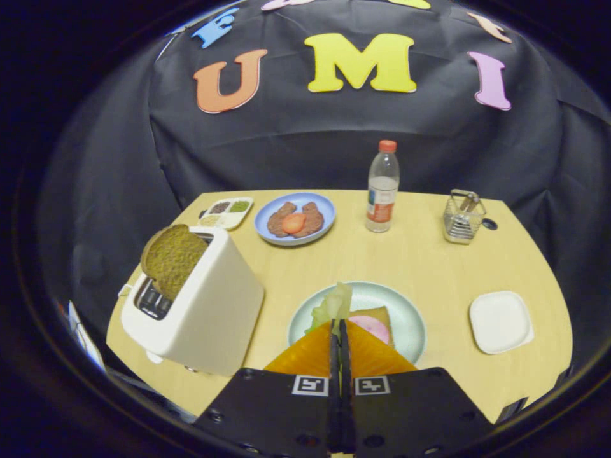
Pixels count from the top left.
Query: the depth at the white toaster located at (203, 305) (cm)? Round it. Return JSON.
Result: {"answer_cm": 20}
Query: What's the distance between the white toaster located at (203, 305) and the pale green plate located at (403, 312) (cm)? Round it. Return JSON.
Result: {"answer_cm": 29}
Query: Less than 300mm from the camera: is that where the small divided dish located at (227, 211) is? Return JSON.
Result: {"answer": false}
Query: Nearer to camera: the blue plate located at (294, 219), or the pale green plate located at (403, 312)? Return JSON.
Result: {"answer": "pale green plate"}
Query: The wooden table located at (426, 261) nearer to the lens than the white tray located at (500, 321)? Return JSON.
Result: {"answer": false}
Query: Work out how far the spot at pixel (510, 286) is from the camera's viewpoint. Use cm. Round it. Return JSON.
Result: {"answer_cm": 25}
